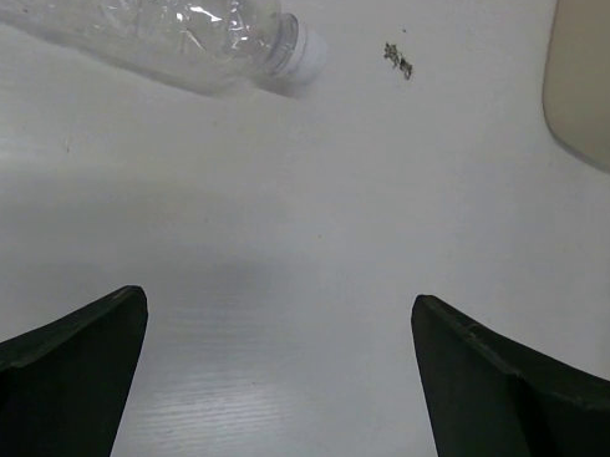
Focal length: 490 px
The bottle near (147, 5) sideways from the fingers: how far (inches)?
2.4 in to the left
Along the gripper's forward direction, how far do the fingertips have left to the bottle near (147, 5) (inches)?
5.5 in
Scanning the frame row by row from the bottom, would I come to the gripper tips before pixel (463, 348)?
no
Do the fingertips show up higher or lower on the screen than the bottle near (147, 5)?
lower
